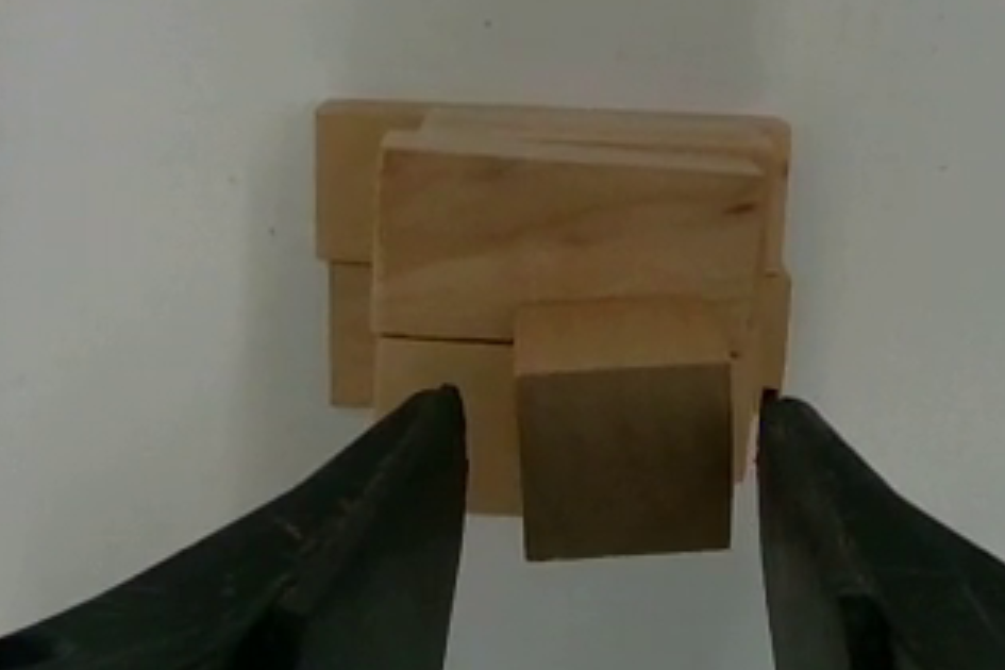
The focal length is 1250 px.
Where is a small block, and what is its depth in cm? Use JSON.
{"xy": [349, 282], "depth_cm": 20.0}
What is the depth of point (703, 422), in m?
0.147
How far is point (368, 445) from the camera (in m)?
0.125
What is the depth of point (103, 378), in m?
0.212
